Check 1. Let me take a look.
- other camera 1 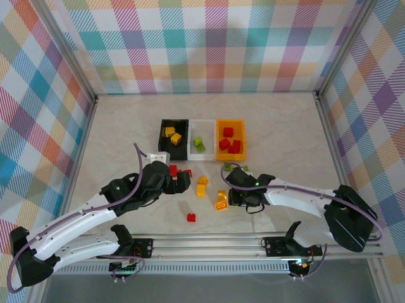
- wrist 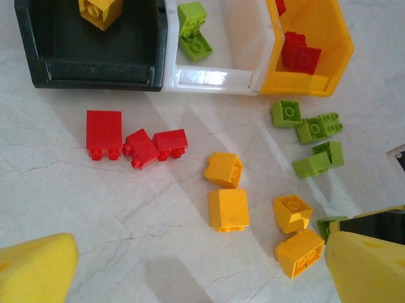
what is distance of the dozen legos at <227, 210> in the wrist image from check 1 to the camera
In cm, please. It's about 25.0 centimeters away.
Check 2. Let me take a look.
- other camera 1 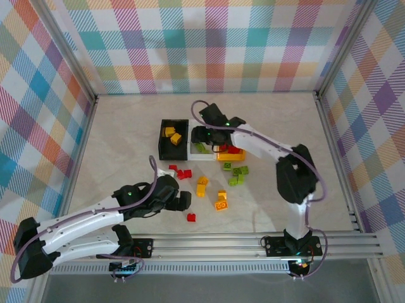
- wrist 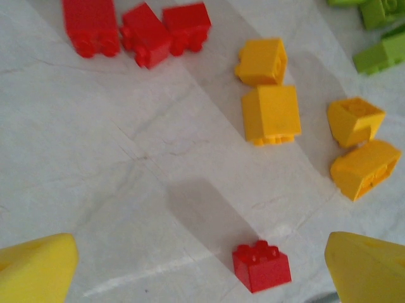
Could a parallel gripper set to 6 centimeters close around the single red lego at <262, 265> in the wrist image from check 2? yep
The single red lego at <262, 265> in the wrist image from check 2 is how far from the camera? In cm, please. 17.3 centimeters or so.
